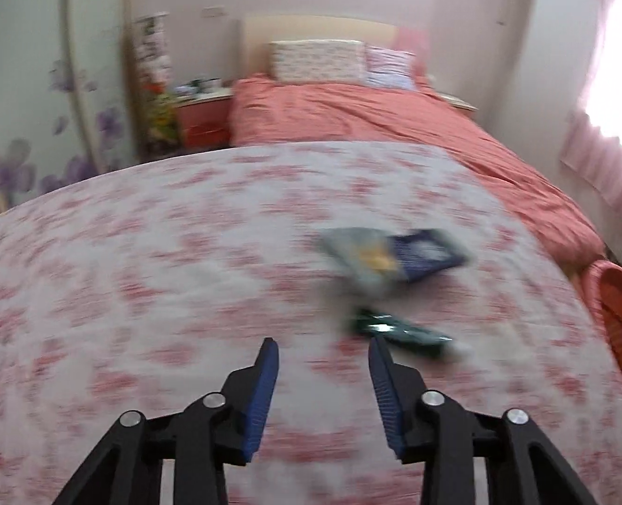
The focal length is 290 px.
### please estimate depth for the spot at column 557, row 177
approx. 1.905 meters

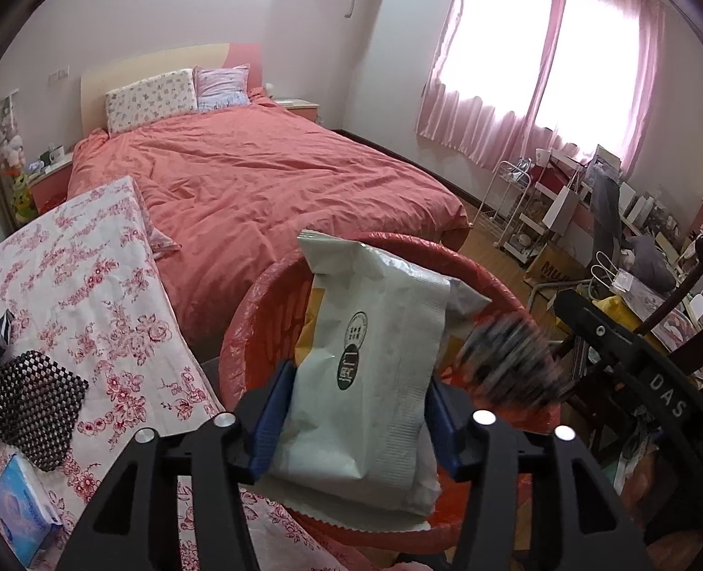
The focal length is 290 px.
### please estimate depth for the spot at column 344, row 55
approx. 2.276 meters

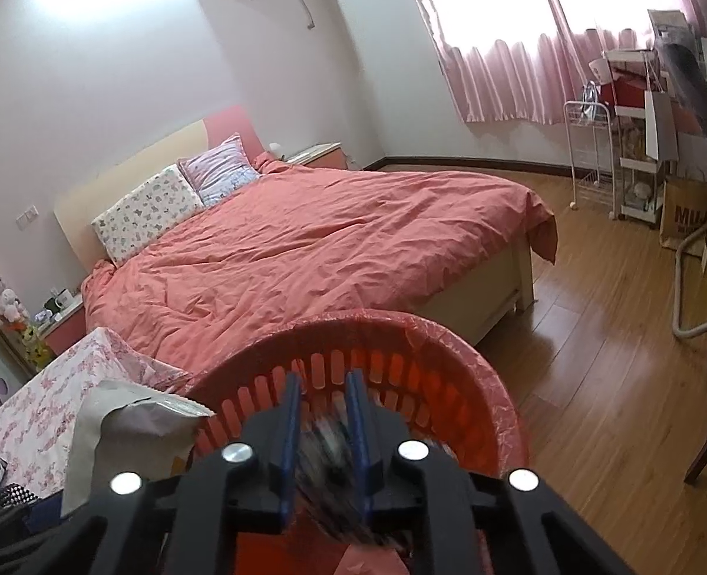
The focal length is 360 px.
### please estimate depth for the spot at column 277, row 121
approx. 2.578 meters

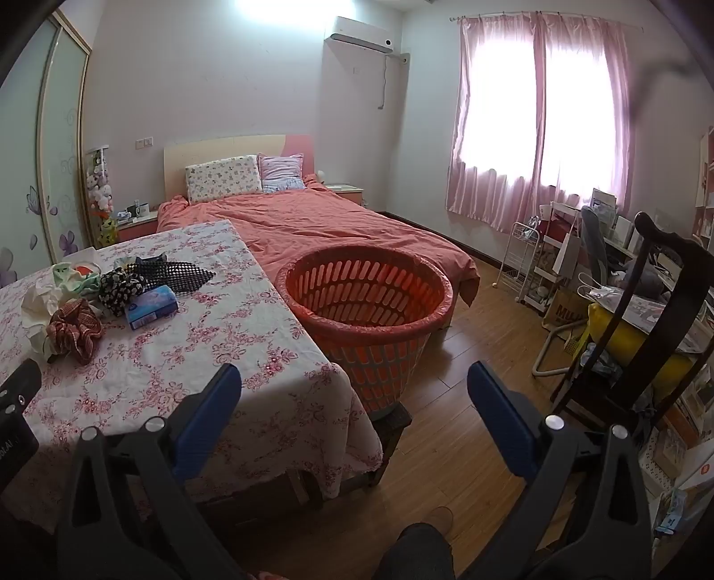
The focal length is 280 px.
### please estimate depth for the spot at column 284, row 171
approx. 2.382 meters

